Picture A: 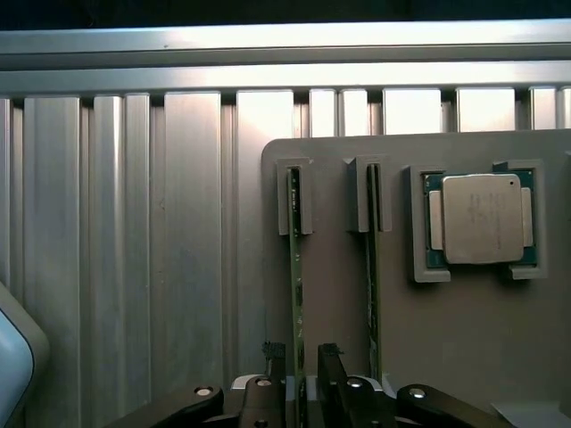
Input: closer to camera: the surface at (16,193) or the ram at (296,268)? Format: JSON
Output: {"answer": "ram at (296,268)"}
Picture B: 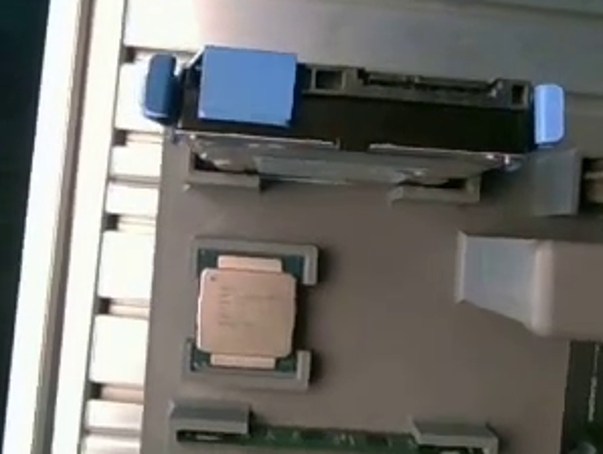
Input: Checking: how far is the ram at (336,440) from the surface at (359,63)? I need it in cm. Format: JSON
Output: {"answer_cm": 17.6}
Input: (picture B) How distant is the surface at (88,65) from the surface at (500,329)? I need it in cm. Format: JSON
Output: {"answer_cm": 23.3}
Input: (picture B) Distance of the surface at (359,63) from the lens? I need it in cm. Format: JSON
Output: {"answer_cm": 38.3}
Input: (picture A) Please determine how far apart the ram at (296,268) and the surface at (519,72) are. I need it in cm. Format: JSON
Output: {"answer_cm": 16.2}
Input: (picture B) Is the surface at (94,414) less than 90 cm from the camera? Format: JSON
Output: {"answer": true}
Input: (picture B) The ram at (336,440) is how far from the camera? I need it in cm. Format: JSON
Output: {"answer_cm": 36.1}
